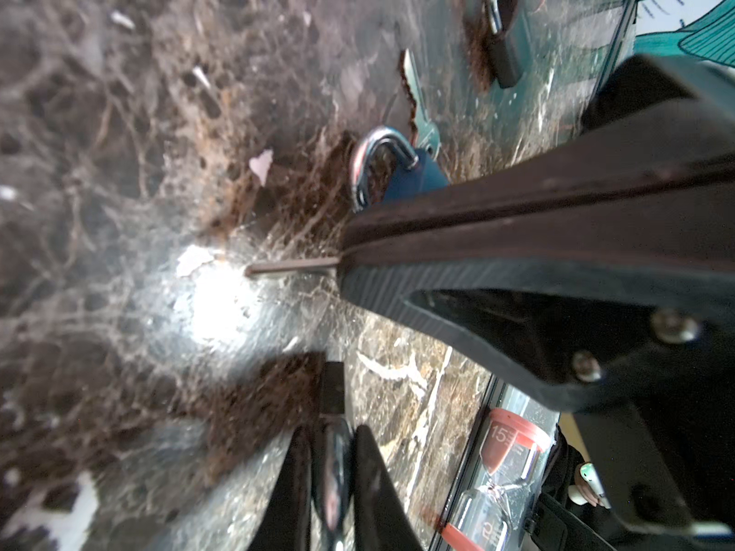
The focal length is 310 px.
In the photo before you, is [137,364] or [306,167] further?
[306,167]

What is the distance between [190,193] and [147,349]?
0.111ft

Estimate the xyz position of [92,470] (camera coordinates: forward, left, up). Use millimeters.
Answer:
(60, 58, -39)

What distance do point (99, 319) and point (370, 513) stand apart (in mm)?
65

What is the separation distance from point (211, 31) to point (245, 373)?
7.9 centimetres

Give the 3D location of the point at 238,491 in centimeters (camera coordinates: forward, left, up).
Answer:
(9.1, 3.9, -6.1)

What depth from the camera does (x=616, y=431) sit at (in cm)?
8.8

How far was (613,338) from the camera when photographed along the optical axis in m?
0.077

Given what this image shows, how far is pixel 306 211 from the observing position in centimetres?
9.1

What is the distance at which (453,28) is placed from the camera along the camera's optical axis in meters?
0.132

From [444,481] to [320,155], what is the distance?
0.765ft

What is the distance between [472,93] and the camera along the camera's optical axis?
0.155 meters

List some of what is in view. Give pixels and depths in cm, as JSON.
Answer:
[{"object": "loose key", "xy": [418, 109], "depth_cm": 12.3}, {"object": "small metal padlock", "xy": [332, 458], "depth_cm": 7.8}, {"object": "dark padlock", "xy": [502, 52], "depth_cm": 15.2}, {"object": "blue padlock", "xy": [397, 176], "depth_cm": 11.6}]

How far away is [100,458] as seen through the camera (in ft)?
0.199

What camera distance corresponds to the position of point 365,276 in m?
0.066

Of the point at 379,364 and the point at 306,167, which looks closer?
the point at 306,167

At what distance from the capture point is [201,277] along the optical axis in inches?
2.75

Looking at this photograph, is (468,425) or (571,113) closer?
(468,425)
